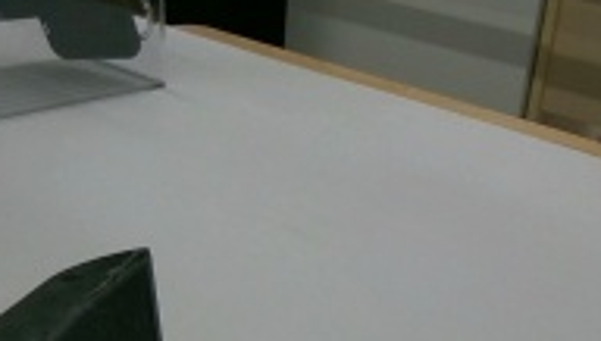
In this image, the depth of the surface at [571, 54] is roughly 145.1 centimetres.
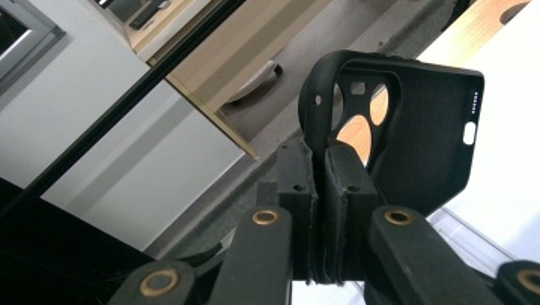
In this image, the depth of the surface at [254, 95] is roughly 200.6 centimetres.
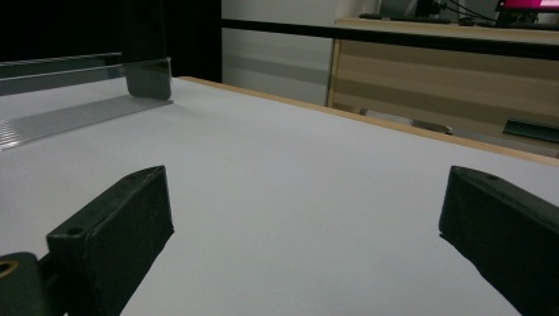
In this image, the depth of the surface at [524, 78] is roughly 109.5 centimetres.
